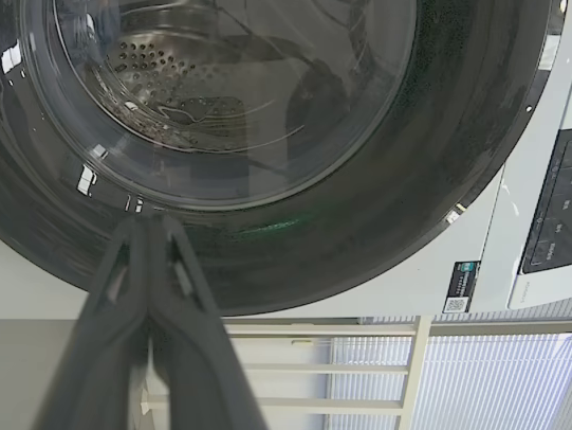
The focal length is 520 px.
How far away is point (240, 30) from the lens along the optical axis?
377mm

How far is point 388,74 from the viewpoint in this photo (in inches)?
15.35

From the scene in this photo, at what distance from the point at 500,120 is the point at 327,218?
0.446 ft

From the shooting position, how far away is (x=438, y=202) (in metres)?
0.407

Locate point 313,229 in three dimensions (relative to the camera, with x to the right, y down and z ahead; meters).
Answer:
(0.020, 0.011, 0.424)

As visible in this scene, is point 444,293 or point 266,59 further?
point 444,293

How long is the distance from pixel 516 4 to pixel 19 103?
1.092ft

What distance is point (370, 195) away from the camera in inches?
16.21

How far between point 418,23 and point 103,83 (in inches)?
9.24

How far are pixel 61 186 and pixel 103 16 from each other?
0.137 meters

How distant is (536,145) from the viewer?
43.1 centimetres

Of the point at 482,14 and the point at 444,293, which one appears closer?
the point at 482,14

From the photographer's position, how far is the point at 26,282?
469mm

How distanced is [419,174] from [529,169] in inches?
3.94

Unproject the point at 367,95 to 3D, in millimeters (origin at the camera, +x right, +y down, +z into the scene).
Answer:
(60, -88, 399)

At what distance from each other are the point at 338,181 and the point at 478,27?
0.142 m

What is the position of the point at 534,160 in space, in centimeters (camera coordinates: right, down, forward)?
(18.4, -4.3, 43.9)

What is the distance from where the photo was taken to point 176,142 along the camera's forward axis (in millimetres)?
421

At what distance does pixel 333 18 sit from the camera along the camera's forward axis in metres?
0.375

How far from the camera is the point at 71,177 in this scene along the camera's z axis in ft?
1.258
